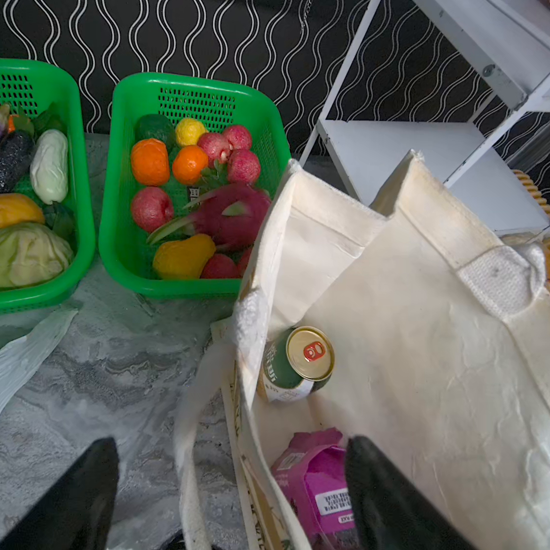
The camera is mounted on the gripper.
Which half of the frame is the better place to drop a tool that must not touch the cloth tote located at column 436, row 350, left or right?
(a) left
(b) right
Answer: a
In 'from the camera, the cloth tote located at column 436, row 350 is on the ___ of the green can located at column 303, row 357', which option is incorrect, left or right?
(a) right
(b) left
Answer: b
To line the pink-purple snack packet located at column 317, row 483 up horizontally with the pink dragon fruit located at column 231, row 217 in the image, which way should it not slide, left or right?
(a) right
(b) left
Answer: a
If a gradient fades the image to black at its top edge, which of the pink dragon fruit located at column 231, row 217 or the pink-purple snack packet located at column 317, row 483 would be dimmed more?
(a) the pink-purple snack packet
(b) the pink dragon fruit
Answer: b
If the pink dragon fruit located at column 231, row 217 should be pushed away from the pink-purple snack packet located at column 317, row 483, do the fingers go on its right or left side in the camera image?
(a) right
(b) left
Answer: a
